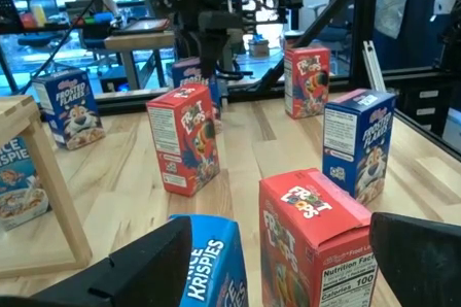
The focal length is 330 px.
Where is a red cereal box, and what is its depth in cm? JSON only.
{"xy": [306, 60], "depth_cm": 60.5}
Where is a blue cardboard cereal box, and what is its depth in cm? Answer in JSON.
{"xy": [64, 91], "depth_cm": 56.0}
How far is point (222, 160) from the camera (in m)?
0.52
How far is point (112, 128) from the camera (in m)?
0.68
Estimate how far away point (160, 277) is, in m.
0.08
